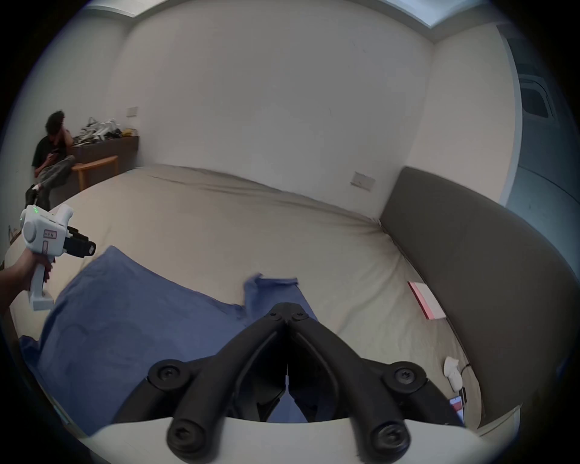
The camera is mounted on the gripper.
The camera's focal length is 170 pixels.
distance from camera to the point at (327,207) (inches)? 45.9 in
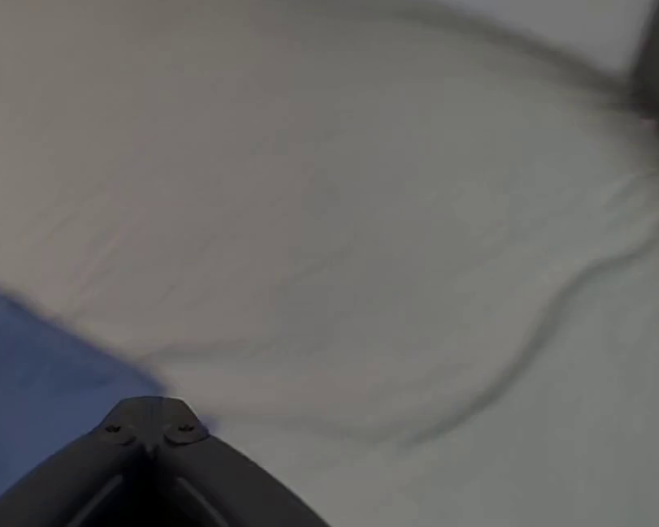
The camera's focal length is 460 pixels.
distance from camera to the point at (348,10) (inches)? 36.5 in
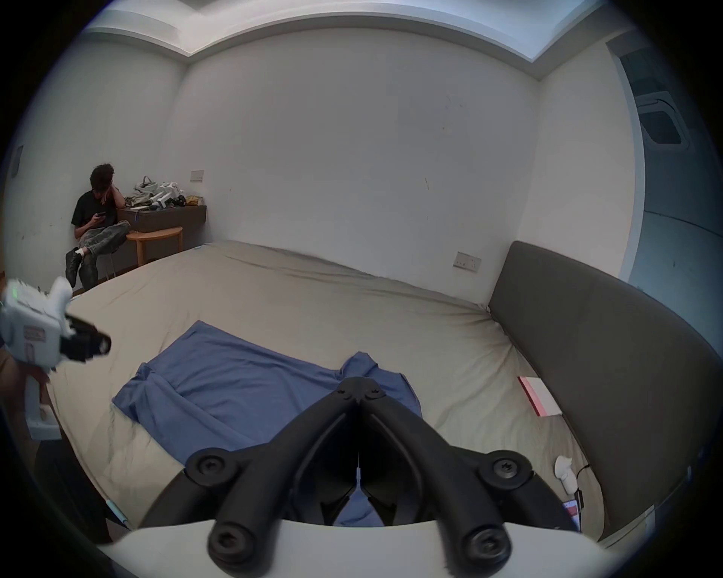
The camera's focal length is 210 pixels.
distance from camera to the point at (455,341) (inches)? 32.3 in
